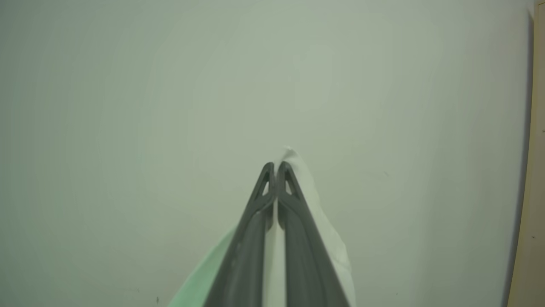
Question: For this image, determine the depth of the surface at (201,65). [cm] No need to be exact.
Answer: The surface at (201,65) sits about 47 cm away.

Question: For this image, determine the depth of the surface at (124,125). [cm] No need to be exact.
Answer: The surface at (124,125) sits about 44 cm away.

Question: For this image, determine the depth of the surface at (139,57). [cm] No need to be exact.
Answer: The surface at (139,57) sits about 45 cm away.

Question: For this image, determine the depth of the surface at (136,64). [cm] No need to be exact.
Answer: The surface at (136,64) sits about 45 cm away.

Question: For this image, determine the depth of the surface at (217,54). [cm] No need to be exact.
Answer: The surface at (217,54) sits about 47 cm away.

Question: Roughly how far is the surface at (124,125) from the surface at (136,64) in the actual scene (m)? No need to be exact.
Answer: My estimate is 0.14 m.

